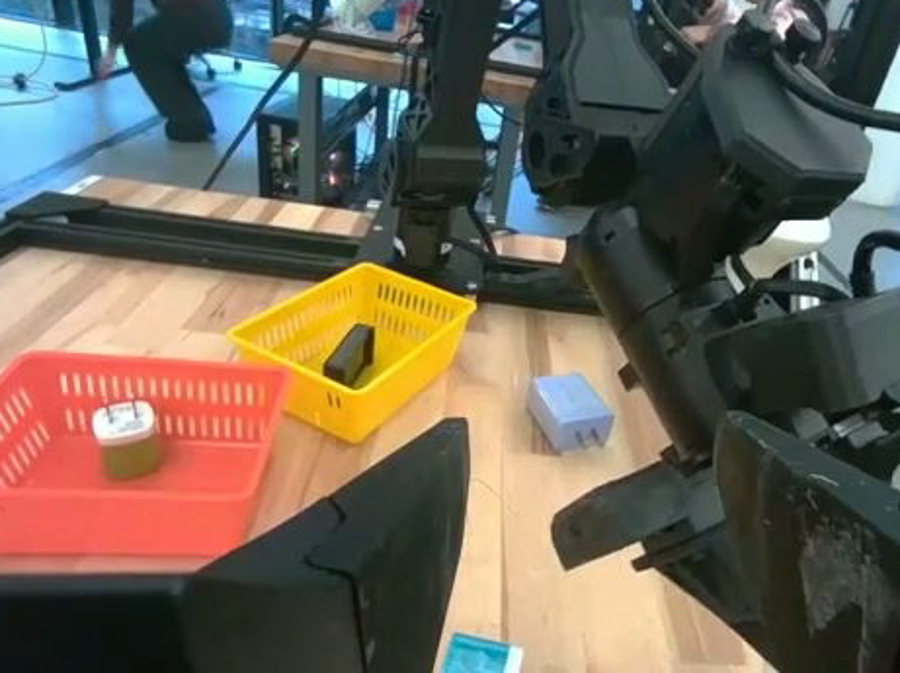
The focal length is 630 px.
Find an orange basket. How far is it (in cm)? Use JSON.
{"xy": [100, 457], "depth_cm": 38.0}
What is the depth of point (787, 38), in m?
0.234
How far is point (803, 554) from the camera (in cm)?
7.8
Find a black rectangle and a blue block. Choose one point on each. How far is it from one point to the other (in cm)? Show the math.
Black rectangle: at (348, 352), depth ≈ 46.5 cm
Blue block: at (569, 410), depth ≈ 45.7 cm
Offset in the image plane ≈ 16.7 cm
Depth offset = 46.5 − 45.7 = 0.8 cm
Total distance = √(offset in the image plane² + depth offset²) = √(16.7² + 0.8²) = 16.7 cm
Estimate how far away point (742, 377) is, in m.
0.243
